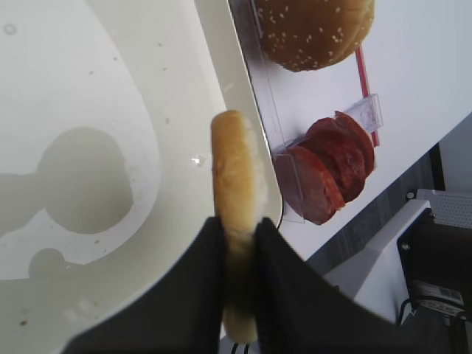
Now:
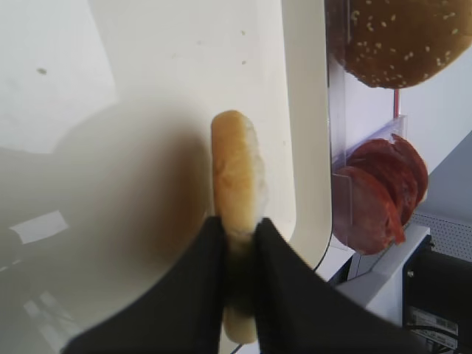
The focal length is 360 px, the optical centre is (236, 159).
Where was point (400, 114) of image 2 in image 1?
[371, 93]
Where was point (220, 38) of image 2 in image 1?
[137, 51]
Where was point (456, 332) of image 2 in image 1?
[461, 302]
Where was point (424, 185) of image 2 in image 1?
[368, 152]
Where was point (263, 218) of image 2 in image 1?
on the gripper
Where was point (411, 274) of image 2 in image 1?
[406, 247]
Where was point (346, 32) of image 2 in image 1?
[257, 27]
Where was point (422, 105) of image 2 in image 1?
[401, 81]
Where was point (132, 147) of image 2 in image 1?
[64, 146]
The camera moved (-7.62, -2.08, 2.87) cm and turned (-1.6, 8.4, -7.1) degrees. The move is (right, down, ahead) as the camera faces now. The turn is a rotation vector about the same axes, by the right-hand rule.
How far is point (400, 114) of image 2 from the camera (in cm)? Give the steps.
Match in image 1: (371, 93)
Lens distortion: small
Corrected for the turn = (371, 93) rotated by (1.6, -8.4, 7.1) degrees = (321, 99)
Shift in x = 321 - 400 = -79 px
Pixels from centre = 321 - 236 = 85 px
Depth = (focal length × move right - pixels from centre × move ahead) / shift = (360 × (-7.62) - 85 × 2.87) / (-79) = (-2743.2 - 243.95) / (-79) = -2987.15 / (-79) = 37.8 cm
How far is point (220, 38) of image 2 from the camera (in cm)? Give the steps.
Match in image 1: (137, 51)
Lens distortion: small
Corrected for the turn = (137, 51) rotated by (1.6, -8.4, 7.1) degrees = (92, 19)
Shift in x = 92 - 220 = -128 px
Pixels from centre = 92 - 236 = -144 px
Depth = (focal length × move right - pixels from centre × move ahead) / shift = (360 × (-7.62) - (-144) × 2.87) / (-128) = (-2743.2 - (-413.28)) / (-128) = -2329.92 / (-128) = 18.2 cm
